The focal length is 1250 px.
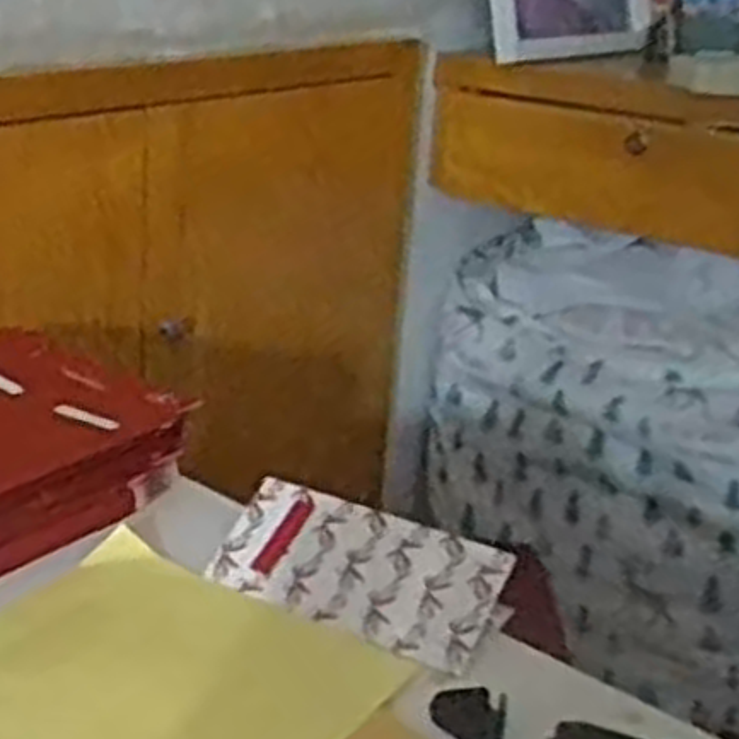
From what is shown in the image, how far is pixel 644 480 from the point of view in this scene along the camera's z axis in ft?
4.959

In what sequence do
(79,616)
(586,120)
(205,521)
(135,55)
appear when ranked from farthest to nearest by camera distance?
(586,120)
(135,55)
(205,521)
(79,616)

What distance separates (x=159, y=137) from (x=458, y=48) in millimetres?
510

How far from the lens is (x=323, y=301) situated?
155.5 cm

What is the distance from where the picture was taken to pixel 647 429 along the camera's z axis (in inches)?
57.71

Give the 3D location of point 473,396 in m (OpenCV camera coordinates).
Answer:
(0.128, 0.033, 1.599)

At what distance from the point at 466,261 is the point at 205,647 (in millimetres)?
930

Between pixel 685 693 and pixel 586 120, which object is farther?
pixel 685 693

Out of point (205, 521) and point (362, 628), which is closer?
point (362, 628)

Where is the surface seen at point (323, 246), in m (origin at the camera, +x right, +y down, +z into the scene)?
(-0.056, -0.149, 1.512)

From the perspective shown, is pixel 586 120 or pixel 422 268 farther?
pixel 422 268

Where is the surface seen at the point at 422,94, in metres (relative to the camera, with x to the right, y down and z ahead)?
(0.063, -0.329, 1.495)

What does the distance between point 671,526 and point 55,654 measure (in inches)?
39.19

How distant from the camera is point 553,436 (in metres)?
1.530

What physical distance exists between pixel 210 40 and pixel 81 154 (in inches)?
8.68

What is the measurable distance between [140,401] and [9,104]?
30.7 centimetres

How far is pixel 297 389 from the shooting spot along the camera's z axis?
1.593m

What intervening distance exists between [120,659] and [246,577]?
0.346 ft

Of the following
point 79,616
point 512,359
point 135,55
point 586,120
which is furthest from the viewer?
point 512,359

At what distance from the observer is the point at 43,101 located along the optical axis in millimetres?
1023

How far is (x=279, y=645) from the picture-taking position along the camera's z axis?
2.444 feet

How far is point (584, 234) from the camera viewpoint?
1519mm

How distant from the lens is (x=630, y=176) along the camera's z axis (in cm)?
144.3
